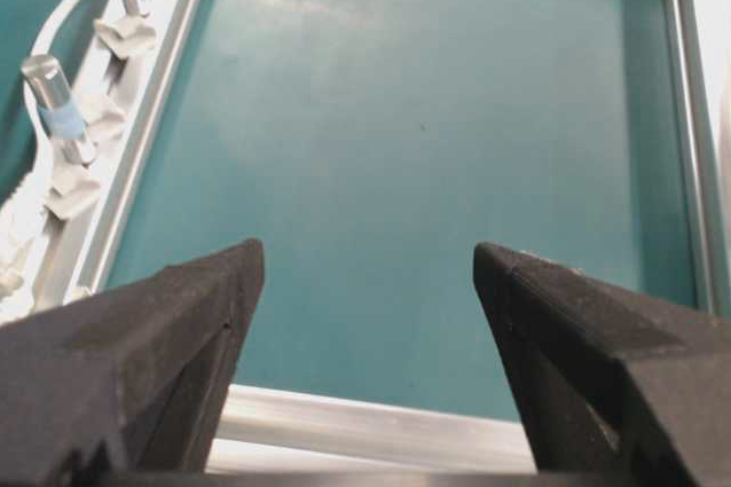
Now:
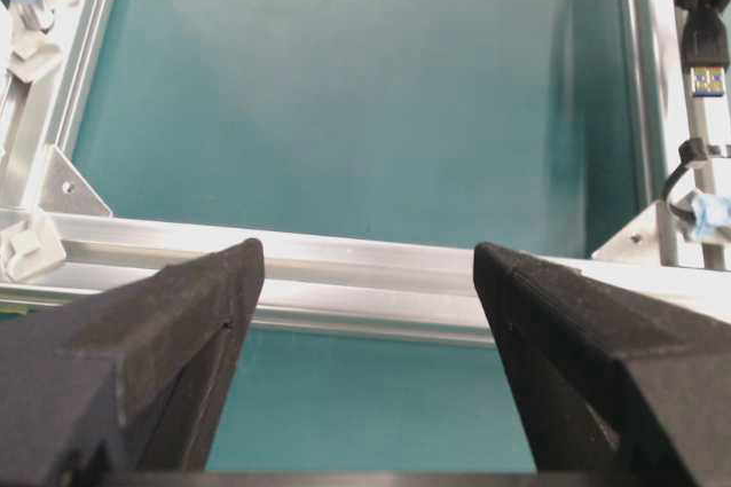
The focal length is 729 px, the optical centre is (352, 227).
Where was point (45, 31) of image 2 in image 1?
[86, 165]
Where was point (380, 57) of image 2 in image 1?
[426, 196]
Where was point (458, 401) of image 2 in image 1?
out of view
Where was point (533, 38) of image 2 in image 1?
[585, 181]
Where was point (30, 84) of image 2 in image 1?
[66, 221]
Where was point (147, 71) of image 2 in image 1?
[186, 202]
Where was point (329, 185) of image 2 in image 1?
[368, 333]
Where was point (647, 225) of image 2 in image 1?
hidden
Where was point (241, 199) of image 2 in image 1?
[275, 345]
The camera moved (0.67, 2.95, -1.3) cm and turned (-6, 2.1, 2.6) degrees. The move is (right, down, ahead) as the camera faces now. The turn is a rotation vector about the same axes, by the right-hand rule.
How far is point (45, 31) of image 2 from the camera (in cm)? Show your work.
Match in image 1: (86, 165)
Lens distortion: small
With the camera's turn undone = (86, 165) rotated by (6, -2.1, -2.6) degrees = (47, 99)
Shift in y = 99 − 31 = 68 px
Pixels from centre = 99 − 227 = -128 px
Depth = (focal length × move down − pixels from centre × move ahead) / shift = (729 × 2.95 − (-128) × (-1.3)) / 68 = (2150.55 − 166.4) / 68 = 1984.15 / 68 = 29.2 cm
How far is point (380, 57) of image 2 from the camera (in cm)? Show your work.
Match in image 1: (426, 196)
Lens distortion: small
With the camera's turn undone = (426, 196) rotated by (6, -2.1, -2.6) degrees = (396, 116)
Shift in y = 116 − 57 = 59 px
Pixels from centre = 116 − 227 = -111 px
Depth = (focal length × move down − pixels from centre × move ahead) / shift = (729 × 2.95 − (-111) × (-1.3)) / 59 = (2150.55 − 144.3) / 59 = 2006.25 / 59 = 34.0 cm
